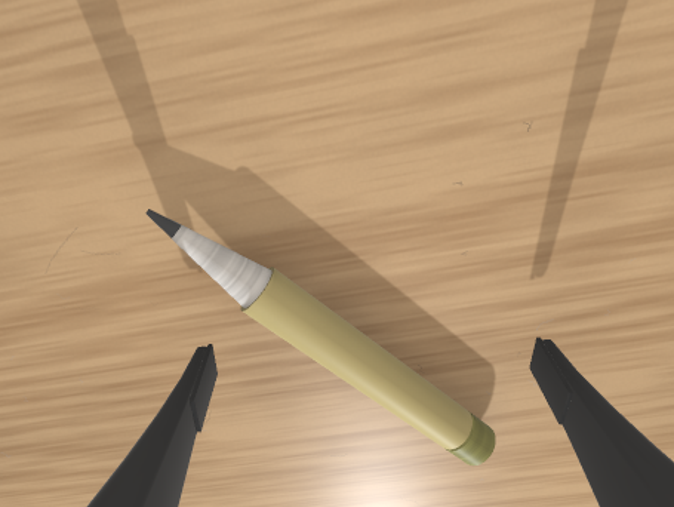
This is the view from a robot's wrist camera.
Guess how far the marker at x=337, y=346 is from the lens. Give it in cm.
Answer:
12.6 centimetres
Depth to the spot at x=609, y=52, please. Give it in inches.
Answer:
4.1 inches
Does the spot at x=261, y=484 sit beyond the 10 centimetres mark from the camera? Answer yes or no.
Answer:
yes
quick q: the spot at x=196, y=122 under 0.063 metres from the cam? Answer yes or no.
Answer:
no
